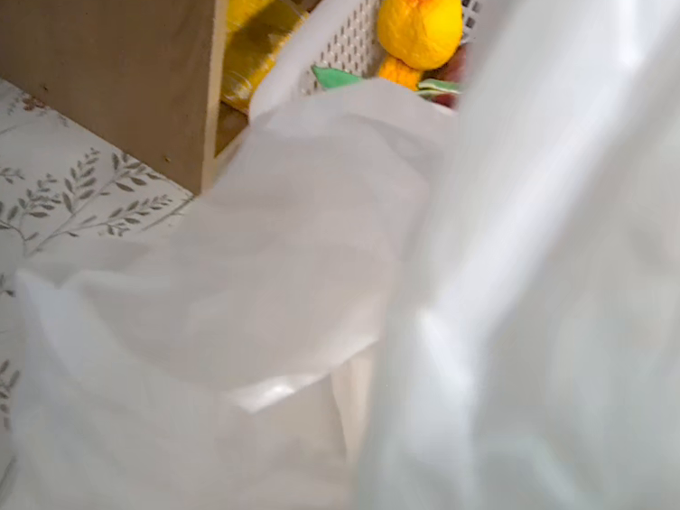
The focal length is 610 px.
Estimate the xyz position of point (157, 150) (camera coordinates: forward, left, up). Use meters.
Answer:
(0.423, 0.118, 0.068)

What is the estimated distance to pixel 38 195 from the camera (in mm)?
417

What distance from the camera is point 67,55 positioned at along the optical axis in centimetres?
40.0

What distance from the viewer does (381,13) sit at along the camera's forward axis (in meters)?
0.446

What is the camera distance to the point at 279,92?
358 mm

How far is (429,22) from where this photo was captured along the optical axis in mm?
425

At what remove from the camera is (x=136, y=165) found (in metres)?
0.439

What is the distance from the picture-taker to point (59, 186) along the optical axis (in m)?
0.422

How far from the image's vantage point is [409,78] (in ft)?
1.510

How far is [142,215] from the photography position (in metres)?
0.423

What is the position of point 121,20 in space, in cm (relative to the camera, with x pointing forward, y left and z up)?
(35.3, 12.1, 12.6)
